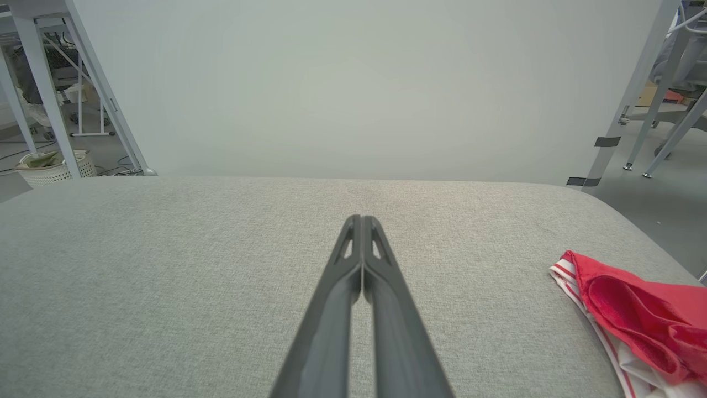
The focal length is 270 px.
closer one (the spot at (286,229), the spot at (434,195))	The spot at (286,229)
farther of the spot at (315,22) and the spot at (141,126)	The spot at (141,126)
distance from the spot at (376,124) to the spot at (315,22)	236 millimeters
